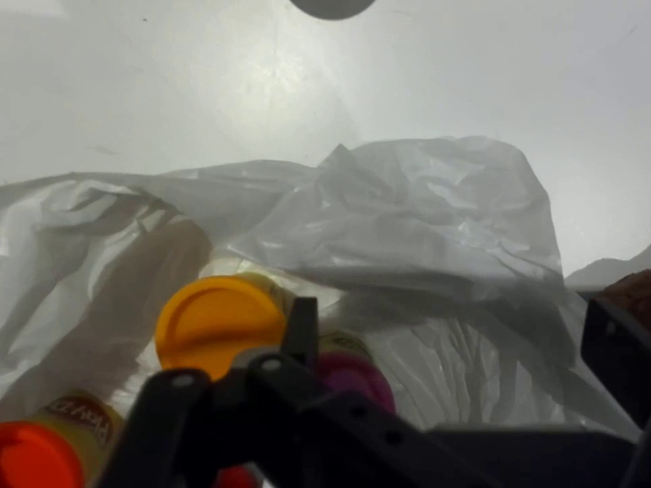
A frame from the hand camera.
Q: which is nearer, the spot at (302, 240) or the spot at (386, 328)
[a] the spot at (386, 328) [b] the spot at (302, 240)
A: b
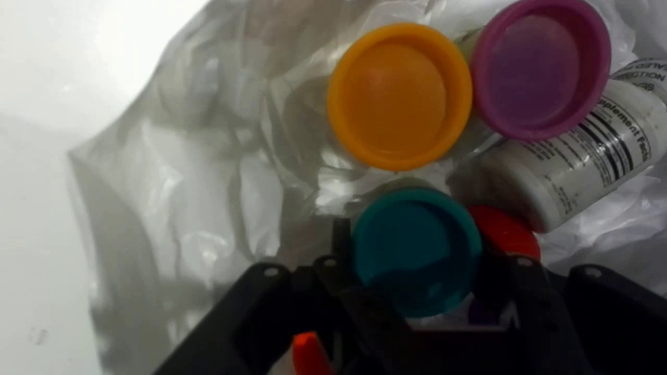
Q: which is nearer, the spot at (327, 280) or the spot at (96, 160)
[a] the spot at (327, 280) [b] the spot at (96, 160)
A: a
